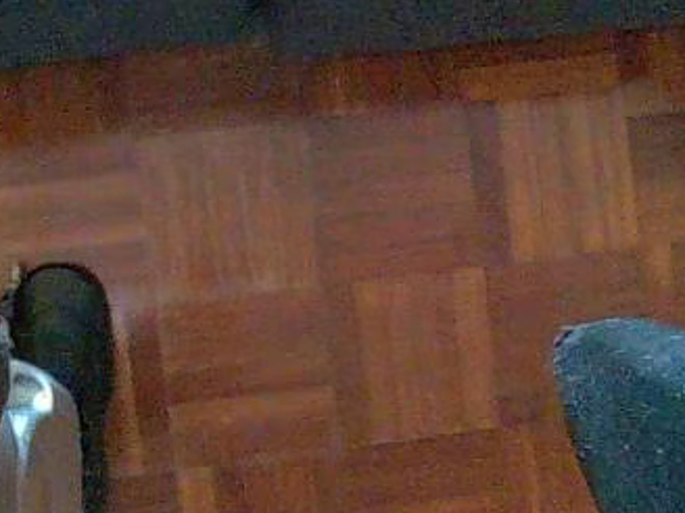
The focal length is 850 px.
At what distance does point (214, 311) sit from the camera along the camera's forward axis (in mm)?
652

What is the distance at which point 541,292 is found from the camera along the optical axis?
69.5 centimetres

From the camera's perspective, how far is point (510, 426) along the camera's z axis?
2.271 ft

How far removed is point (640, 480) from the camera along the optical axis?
0.084 meters

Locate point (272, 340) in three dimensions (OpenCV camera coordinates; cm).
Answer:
(-5.6, 6.7, 66.0)

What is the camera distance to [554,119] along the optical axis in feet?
2.279

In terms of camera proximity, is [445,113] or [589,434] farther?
[445,113]

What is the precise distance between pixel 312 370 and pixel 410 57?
10.13 inches

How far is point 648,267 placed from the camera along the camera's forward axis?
70.9 centimetres

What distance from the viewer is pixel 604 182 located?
0.702 m

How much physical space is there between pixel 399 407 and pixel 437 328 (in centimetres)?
7.0

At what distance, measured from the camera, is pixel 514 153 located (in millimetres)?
690

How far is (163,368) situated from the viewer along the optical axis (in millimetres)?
646

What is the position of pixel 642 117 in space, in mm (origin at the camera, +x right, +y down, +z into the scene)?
(239, -111, 706)

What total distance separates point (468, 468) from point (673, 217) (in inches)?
10.36

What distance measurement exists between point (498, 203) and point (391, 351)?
146 millimetres

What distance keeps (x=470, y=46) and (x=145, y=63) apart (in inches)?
10.03

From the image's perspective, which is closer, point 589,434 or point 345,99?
point 589,434

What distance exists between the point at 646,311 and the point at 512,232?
0.130 m

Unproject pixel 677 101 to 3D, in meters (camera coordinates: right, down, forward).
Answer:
(0.269, -0.125, 0.711)
